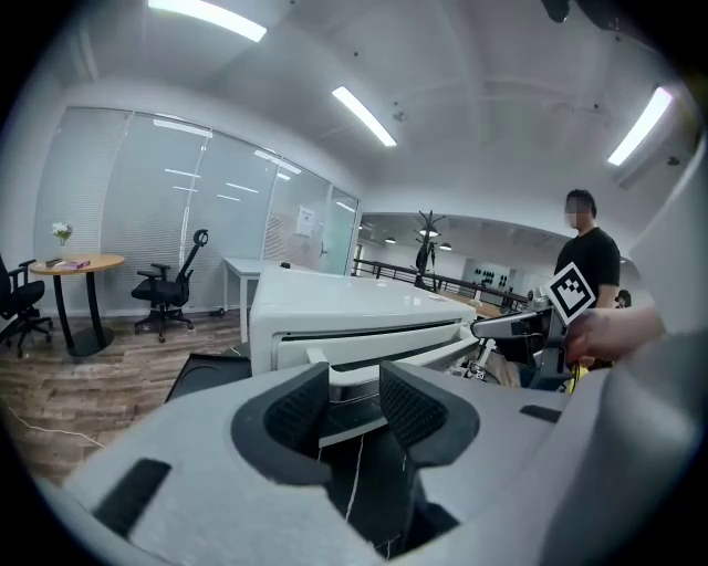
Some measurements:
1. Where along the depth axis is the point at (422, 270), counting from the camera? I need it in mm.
1883 mm
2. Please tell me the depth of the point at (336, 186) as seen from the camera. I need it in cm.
312.2 cm
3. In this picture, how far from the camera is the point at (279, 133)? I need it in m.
1.952 m
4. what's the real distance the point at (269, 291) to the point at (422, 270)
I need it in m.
1.932 m
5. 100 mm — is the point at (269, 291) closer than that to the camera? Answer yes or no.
no
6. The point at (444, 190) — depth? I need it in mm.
2724 mm
